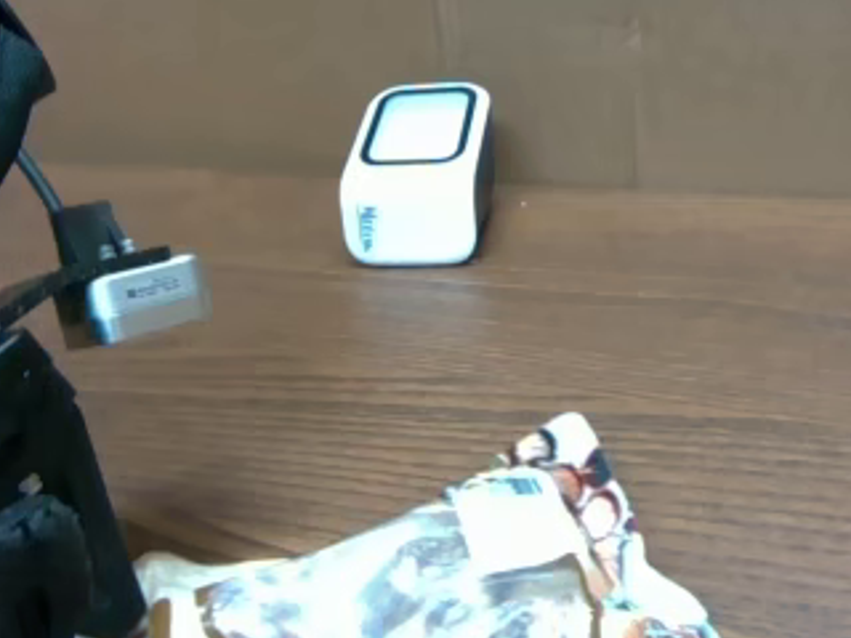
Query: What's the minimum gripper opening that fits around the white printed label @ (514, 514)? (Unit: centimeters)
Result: 3.8 cm.
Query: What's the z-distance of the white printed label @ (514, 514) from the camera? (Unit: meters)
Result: 0.313 m.
